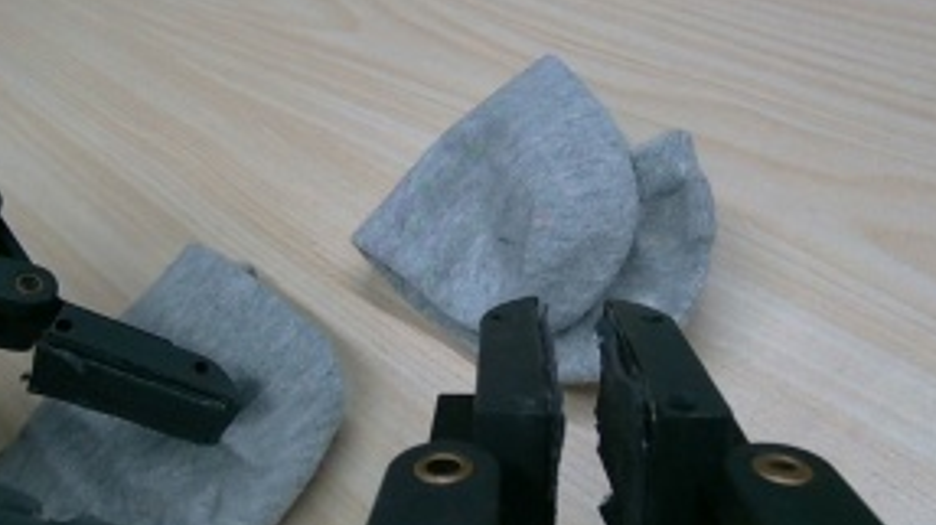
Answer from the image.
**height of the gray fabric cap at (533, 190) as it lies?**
3.5 cm

